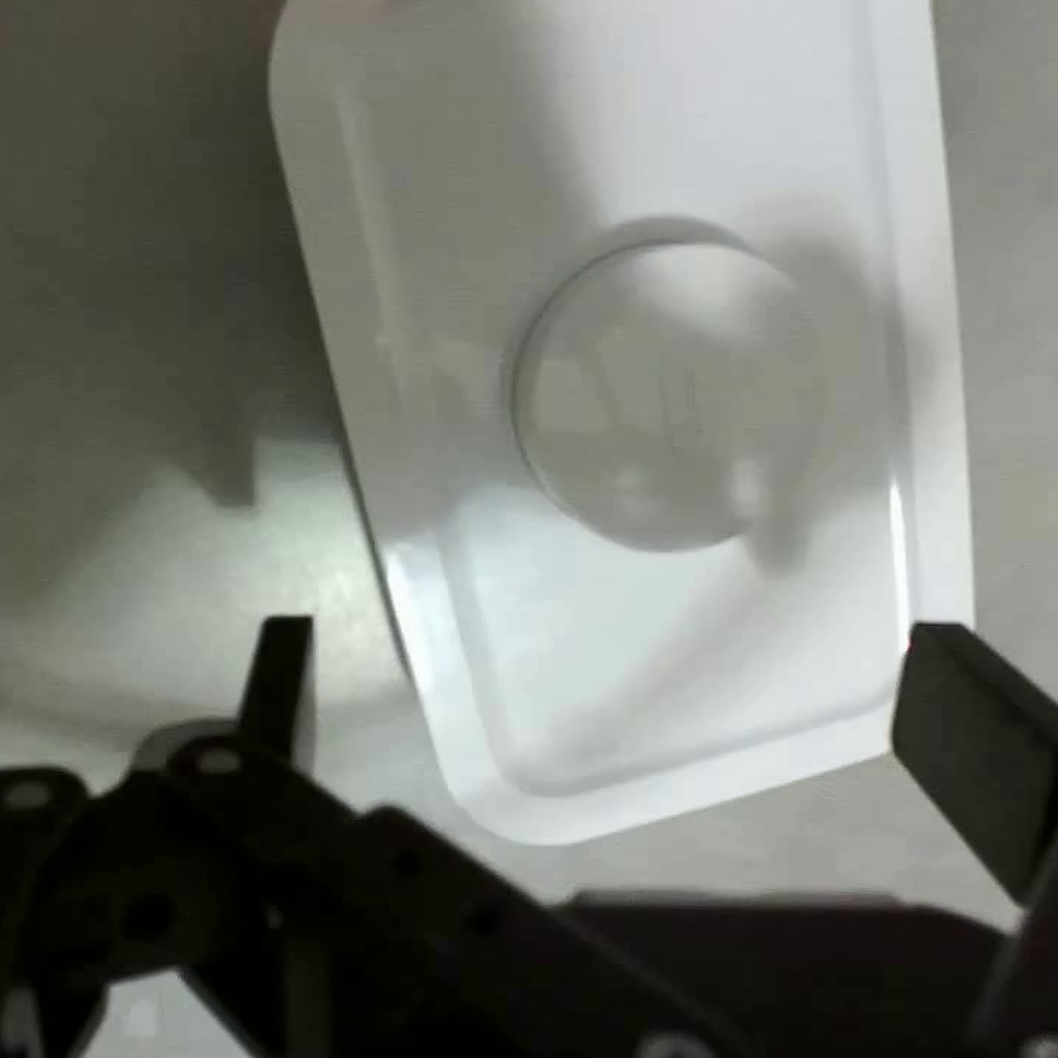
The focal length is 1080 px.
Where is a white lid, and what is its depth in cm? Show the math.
Location: (619, 188)
Edges: (348, 427), (959, 379)
Apparent size = sqrt((959 - 348)^2 + (427 - 379)^2) = 613 px
Real size ≈ 10.9 cm
Depth = focal length * real size / apparent size = 1080 * 10.9 / 613 = 19.2 cm
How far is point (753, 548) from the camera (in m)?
0.194
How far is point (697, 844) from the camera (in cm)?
24.6
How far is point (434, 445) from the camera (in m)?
0.184
